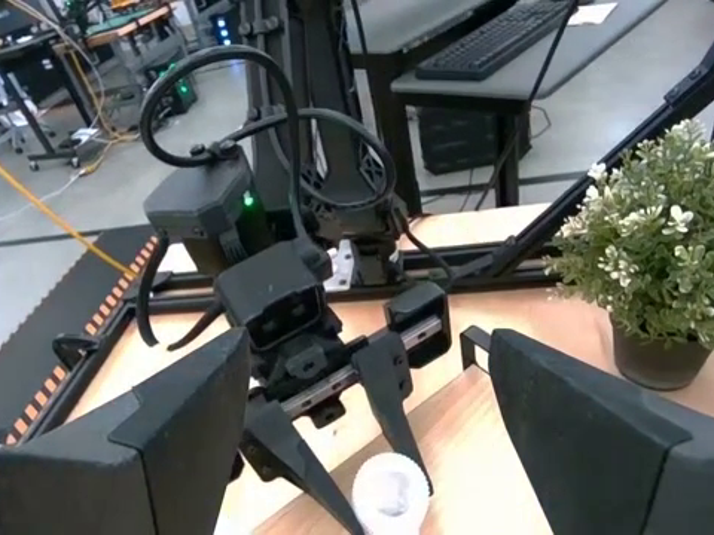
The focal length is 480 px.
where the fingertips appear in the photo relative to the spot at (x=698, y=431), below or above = above
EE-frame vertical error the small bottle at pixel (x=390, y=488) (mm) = down by 109
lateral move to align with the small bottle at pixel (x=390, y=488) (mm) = right by 17
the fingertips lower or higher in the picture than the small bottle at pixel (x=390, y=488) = higher
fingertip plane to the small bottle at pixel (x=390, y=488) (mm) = 72
